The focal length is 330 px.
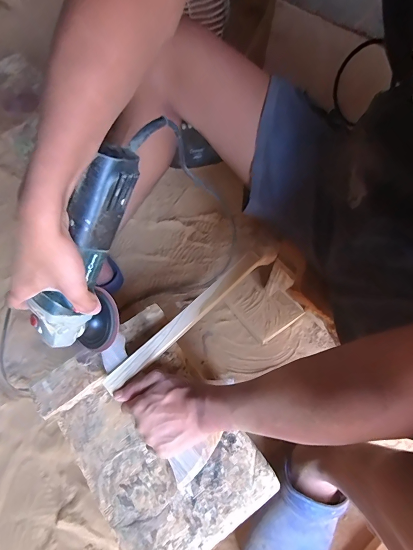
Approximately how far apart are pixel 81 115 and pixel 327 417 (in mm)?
322

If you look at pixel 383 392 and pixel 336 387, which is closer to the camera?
pixel 383 392

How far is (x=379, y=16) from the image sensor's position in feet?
1.966

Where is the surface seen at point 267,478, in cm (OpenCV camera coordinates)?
(7.9, 26.8, 40.1)

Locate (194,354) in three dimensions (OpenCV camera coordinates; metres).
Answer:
(-0.025, 0.170, 0.667)

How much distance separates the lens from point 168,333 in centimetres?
48.4

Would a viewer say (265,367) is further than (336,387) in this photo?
Yes

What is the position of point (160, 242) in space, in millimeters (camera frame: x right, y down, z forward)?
(-118, -75, 834)

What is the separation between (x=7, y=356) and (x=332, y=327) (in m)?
0.667

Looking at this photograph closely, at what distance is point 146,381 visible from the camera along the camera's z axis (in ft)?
1.386

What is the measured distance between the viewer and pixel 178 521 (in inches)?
14.99

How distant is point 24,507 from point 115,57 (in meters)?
0.684

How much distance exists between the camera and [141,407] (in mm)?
394

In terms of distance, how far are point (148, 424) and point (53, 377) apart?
7.52 inches

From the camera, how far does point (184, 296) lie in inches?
29.45

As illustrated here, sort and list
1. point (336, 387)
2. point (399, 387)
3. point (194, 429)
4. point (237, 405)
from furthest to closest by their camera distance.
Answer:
point (194, 429), point (237, 405), point (336, 387), point (399, 387)

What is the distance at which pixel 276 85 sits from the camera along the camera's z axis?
1.596 ft

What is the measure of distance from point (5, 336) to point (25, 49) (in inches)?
50.68

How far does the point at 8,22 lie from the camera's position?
1467 millimetres

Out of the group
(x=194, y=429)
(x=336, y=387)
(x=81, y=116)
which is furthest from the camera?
(x=194, y=429)

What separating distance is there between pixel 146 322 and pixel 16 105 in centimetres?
71.7

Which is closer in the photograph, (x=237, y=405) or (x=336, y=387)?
(x=336, y=387)

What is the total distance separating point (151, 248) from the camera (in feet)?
2.720
